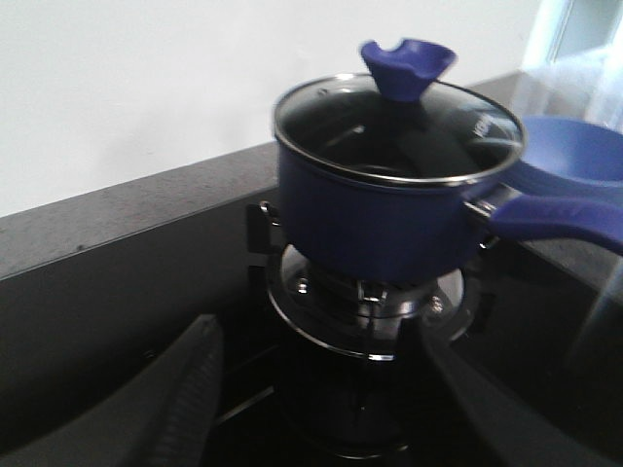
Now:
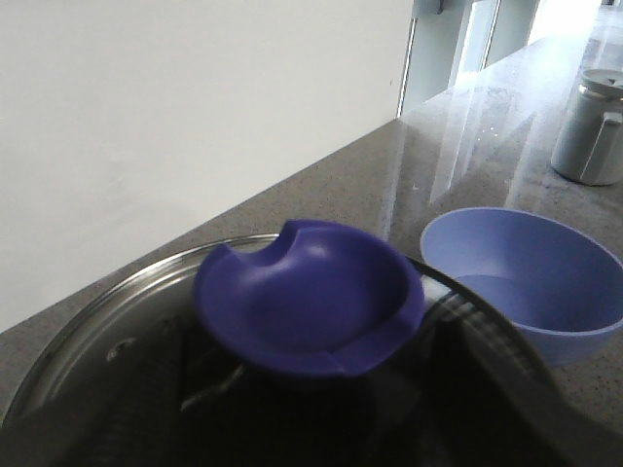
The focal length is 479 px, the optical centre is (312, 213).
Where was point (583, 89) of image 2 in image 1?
out of view
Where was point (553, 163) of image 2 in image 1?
out of view
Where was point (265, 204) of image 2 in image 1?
hidden
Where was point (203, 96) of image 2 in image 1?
[358, 22]
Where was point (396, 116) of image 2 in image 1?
[519, 67]
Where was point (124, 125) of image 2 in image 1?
[306, 34]
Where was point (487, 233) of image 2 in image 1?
[560, 140]
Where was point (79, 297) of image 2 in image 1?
[263, 146]
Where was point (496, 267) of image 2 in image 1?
[564, 169]
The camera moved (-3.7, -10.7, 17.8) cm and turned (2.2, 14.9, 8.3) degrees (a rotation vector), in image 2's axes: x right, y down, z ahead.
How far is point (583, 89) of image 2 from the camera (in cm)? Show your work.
In image 1: out of view, so can't triangulate
Depth ~ 57.7 cm
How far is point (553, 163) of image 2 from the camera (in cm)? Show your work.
In image 1: out of view, so can't triangulate
Depth ~ 63.1 cm
